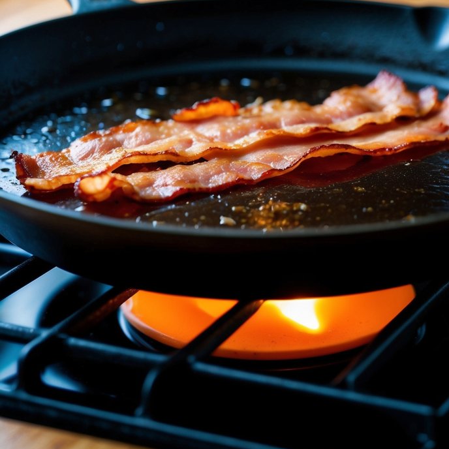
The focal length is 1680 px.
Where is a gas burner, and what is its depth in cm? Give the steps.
Position in the image: (268, 324)
Edges: (123, 325), (413, 297)
Size in the image = sqrt((413 - 123)**2 + (325 - 297)**2) = 291 px
True size ~ 13.2 cm
Depth = focal length * true size / size in the image = 1680 * 13.2 / 291 = 76.2 cm
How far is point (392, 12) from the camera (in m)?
0.993
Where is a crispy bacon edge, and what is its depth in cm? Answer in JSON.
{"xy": [271, 168], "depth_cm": 79.5}
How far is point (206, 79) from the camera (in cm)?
96.7
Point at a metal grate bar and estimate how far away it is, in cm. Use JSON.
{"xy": [403, 328], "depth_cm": 69.0}
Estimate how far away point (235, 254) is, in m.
0.668
